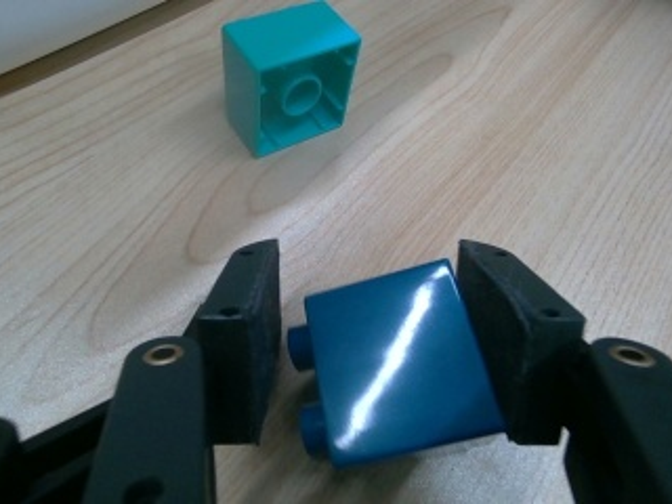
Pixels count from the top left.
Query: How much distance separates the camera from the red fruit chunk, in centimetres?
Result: not visible
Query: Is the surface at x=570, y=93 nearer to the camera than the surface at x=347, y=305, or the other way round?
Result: surface at x=347, y=305
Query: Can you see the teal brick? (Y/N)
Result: Y
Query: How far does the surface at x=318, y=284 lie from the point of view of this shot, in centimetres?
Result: 11.7
